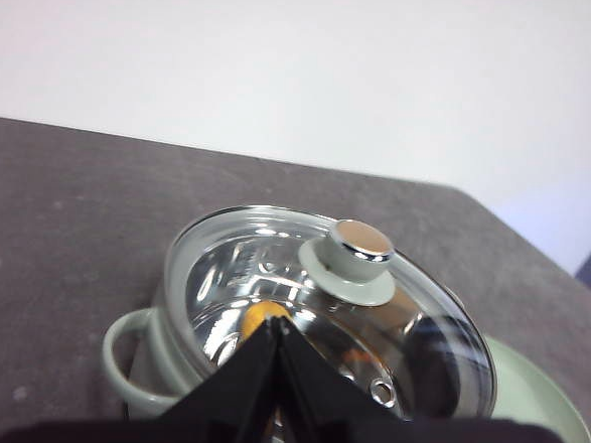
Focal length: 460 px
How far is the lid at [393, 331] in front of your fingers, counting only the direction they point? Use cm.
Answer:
23 centimetres
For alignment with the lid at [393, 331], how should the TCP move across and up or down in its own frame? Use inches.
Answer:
Right by 4 inches, down by 6 inches
